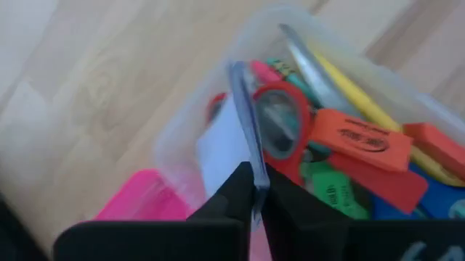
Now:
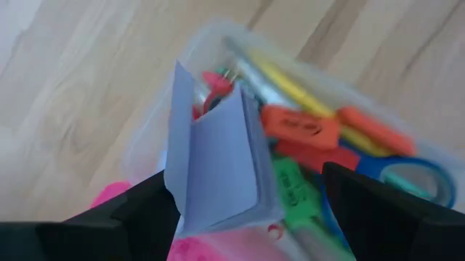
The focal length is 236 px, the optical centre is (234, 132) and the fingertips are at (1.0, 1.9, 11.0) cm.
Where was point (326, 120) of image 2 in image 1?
[396, 136]
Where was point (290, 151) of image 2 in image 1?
[345, 166]
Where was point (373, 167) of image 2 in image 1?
[442, 199]
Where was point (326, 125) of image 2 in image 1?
[395, 143]
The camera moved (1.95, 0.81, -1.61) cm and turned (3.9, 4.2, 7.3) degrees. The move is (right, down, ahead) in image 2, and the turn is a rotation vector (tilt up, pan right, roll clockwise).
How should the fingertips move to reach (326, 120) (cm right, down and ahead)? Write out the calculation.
In image 1: (396, 136)
Lens distortion: small
Without the rotation = (396, 136) rotated by (-3.9, -4.2, -7.3) degrees = (372, 133)
Parallax in x = 372 − 326 = 46 px
Pixels from centre = 372 − 234 = 138 px
Depth = (focal length × move right − pixels from centre × move ahead) ÷ parallax = (236 × 1.95 − 138 × (-1.61)) ÷ 46 = (460.2 − (-222.18)) ÷ 46 = 682.38 ÷ 46 = 14.8 cm
Right of the camera = (x − centre x) × depth ÷ focal length = (326 − 234) × 14.8 ÷ 236 = 5.8 cm
Down from the camera = (y − centre y) × depth ÷ focal length = (120 − 132) × 14.8 ÷ 236 = -0.8 cm
From the fingertips = (right, down, depth) − fingertips = (5.8, -0.8, 14.8) − (1.0, 1.9, 11.0) = (4.8, -2.7, 3.8) cm
Is that point where the fingertips would close? no
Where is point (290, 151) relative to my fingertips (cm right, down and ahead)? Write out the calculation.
In image 1: (345, 166)
Lens distortion: small
Without the rotation = (345, 166) rotated by (-3.9, -4.2, -7.3) degrees = (330, 168)
Parallax in x = 330 − 290 = 40 px
Pixels from centre = 330 − 234 = 96 px
Depth = (focal length × move right − pixels from centre × move ahead) ÷ parallax = (236 × 1.95 − 96 × (-1.61)) ÷ 40 = (460.2 − (-154.56)) ÷ 40 = 614.76 ÷ 40 = 15.4 cm
Right of the camera = (x − centre x) × depth ÷ focal length = (290 − 234) × 15.4 ÷ 236 = 3.7 cm
Down from the camera = (y − centre y) × depth ÷ focal length = (151 − 132) × 15.4 ÷ 236 = 1.2 cm
From the fingertips = (right, down, depth) − fingertips = (3.7, 1.2, 15.4) − (1.0, 1.9, 11.0) = (2.7, -0.7, 4.4) cm
Is that point where the fingertips would close? no
